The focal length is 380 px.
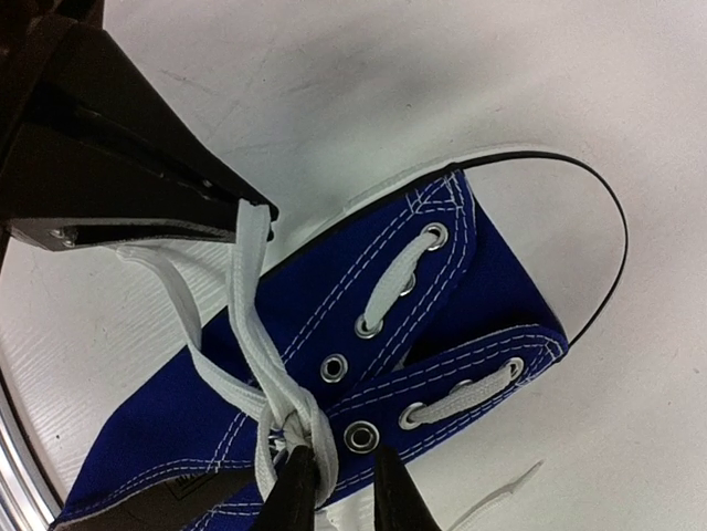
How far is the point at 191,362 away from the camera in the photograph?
5.00 inches

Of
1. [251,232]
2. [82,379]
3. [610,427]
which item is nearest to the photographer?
[251,232]

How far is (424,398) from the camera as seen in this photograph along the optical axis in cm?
10.1

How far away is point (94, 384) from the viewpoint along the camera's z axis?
169 millimetres

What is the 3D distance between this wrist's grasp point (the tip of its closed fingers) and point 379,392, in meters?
0.019

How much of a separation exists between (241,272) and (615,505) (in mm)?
213

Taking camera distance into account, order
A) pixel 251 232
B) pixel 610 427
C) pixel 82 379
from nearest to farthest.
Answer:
1. pixel 251 232
2. pixel 610 427
3. pixel 82 379

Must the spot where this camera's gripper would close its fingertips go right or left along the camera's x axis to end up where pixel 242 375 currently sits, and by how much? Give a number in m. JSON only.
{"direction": "left", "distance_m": 0.037}

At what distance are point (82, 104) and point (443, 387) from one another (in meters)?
0.116

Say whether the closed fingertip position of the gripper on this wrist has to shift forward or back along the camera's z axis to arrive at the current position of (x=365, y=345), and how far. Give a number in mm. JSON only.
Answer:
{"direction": "forward", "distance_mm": 21}

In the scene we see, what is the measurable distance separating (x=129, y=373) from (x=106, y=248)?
2.57 inches

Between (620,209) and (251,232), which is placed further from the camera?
(620,209)

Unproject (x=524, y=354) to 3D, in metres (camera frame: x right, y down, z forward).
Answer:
(0.054, 0.027, 0.104)

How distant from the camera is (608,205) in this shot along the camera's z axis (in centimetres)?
14.7

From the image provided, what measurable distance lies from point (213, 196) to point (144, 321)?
0.339 feet

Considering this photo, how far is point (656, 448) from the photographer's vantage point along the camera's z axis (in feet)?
0.448

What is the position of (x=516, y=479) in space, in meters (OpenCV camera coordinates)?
(0.079, 0.098, 0.145)

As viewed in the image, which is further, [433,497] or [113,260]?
[113,260]

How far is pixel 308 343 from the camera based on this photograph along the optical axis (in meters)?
0.121

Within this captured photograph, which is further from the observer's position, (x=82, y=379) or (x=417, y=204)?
(x=82, y=379)

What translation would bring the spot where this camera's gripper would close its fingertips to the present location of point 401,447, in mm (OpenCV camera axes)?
(14, 2, 8)

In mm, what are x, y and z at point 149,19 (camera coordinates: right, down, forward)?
(-119, -150, 177)

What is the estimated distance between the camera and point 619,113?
5.80 inches

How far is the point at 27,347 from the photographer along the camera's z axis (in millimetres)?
176

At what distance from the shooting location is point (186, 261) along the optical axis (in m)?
0.165

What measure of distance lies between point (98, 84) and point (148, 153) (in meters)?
0.021
